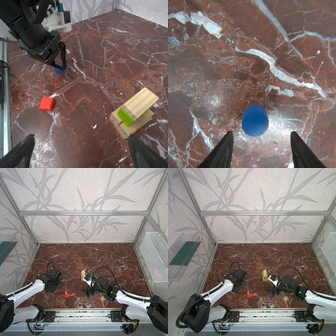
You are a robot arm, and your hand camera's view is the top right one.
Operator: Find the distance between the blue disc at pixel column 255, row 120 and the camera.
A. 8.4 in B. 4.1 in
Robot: B
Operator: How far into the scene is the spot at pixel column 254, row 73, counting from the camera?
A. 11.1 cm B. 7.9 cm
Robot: A
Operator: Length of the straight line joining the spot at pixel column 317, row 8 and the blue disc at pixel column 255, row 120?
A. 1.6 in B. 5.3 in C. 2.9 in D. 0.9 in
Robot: B
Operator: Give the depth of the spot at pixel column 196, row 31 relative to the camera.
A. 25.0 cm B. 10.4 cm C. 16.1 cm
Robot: B
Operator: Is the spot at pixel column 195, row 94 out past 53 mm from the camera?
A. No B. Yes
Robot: B
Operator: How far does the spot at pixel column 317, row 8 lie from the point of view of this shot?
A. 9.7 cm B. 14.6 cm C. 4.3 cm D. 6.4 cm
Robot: A
